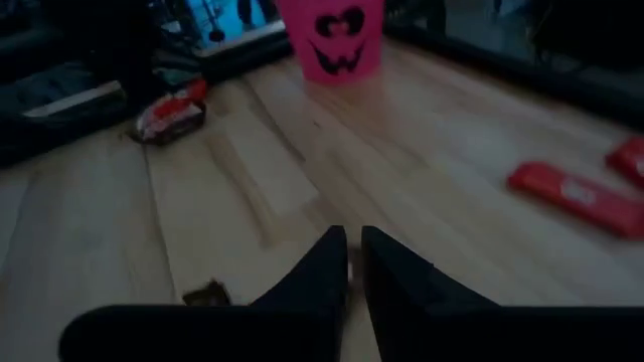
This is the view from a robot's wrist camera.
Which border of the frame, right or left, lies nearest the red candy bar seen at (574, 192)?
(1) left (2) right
(2) right
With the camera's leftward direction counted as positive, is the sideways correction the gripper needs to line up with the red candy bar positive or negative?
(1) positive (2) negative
(2) negative
